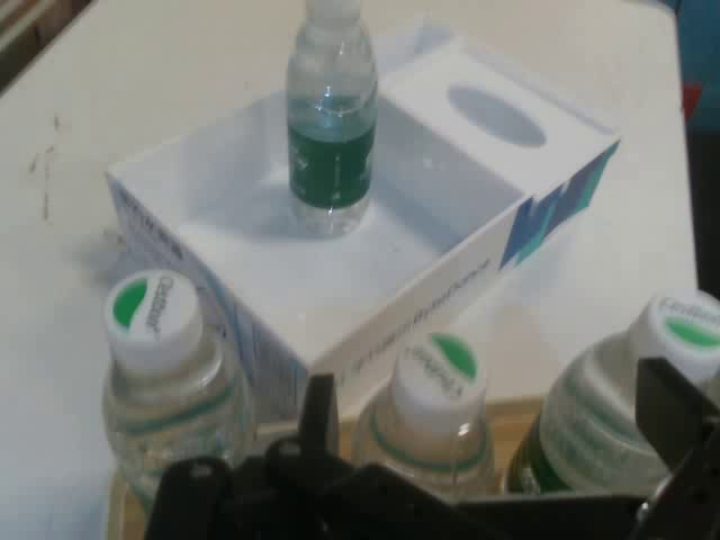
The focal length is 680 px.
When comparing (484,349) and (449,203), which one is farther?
(449,203)

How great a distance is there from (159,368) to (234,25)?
54.0 centimetres

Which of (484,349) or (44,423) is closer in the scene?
(44,423)

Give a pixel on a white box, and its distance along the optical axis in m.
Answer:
[451, 298], 0.447 m

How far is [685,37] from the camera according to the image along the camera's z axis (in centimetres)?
106.3

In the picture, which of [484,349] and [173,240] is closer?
[173,240]

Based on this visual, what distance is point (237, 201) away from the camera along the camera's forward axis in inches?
20.77

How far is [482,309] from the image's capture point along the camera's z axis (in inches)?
18.89

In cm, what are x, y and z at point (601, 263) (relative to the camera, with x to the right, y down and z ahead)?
(18.1, -0.4, 51.6)

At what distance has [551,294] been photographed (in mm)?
494

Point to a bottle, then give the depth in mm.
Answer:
(158,372), 236 mm

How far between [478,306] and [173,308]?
0.952 feet

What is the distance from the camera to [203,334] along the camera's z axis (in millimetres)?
250

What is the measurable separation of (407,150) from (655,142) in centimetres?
25.4

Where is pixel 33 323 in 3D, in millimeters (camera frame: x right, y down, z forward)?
(-214, 36, 448)

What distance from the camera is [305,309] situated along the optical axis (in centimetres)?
46.7

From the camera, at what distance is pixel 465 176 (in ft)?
1.575

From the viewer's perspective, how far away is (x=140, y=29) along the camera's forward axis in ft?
2.214

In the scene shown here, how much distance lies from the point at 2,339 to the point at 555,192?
1.223ft
